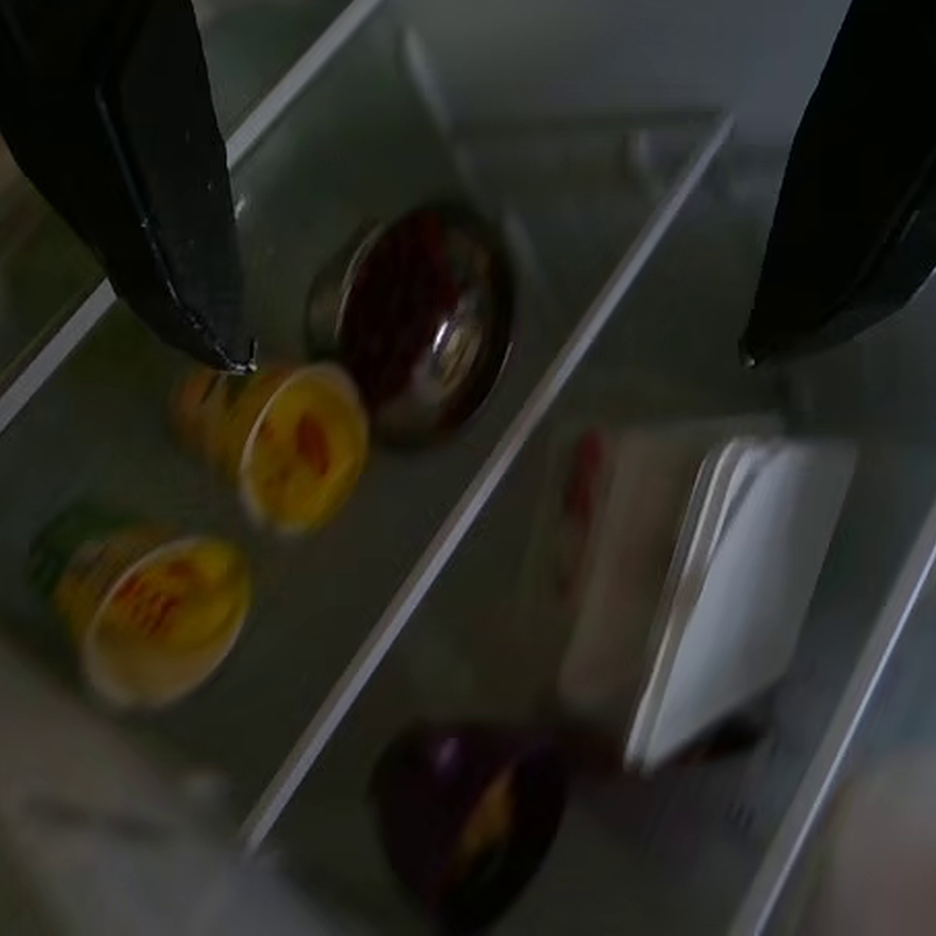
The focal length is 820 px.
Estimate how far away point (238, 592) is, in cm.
47.0
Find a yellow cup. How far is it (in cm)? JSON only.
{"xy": [151, 600], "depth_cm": 45.8}
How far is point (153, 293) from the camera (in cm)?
8.7
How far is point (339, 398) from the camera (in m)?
0.50
